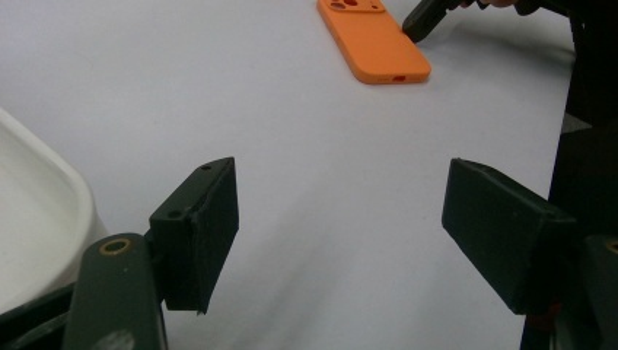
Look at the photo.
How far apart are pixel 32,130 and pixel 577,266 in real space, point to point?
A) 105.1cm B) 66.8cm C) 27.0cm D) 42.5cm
C
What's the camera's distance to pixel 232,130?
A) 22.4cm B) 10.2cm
A
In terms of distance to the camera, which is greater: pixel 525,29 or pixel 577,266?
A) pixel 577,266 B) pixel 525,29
B
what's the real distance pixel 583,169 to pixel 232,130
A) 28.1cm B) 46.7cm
A
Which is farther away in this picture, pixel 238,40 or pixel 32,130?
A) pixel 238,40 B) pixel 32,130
A
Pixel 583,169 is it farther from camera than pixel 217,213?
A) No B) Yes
B
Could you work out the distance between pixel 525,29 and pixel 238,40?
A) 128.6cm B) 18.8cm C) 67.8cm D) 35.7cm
D
